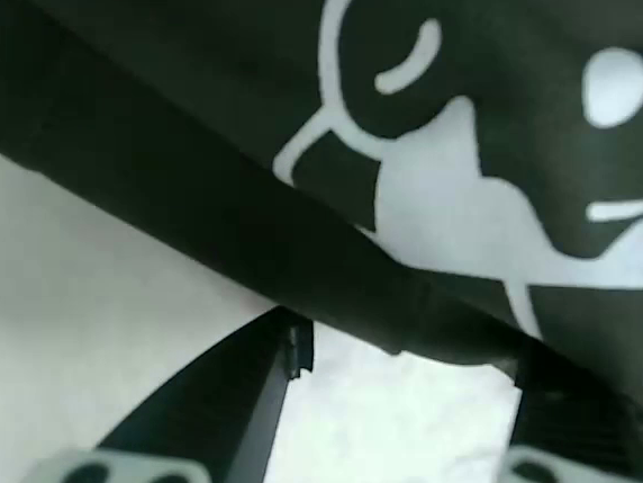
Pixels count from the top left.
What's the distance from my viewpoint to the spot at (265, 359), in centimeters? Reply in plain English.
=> The picture puts the spot at (265, 359) at a depth of 13.7 cm.
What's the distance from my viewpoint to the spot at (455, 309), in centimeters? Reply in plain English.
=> The picture puts the spot at (455, 309) at a depth of 14.9 cm.
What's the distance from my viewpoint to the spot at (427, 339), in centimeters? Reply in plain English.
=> The picture puts the spot at (427, 339) at a depth of 15.1 cm.
